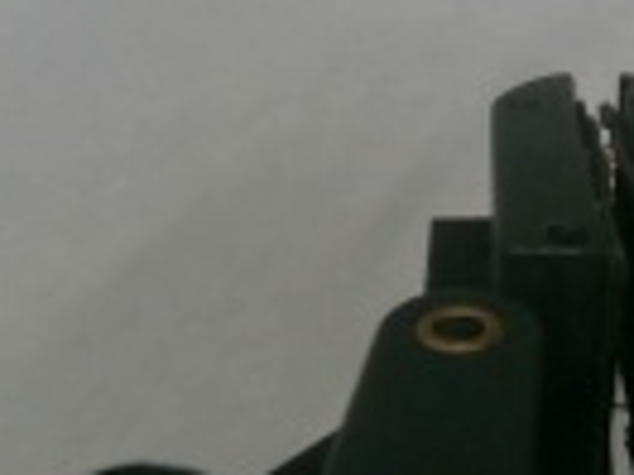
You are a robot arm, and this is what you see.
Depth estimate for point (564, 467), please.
3.2 in.
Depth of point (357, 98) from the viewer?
6.2 in.
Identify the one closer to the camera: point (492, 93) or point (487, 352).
Point (487, 352).
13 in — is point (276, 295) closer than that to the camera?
Yes.
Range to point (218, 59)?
6.4 in.
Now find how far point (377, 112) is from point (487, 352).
3.6 in.
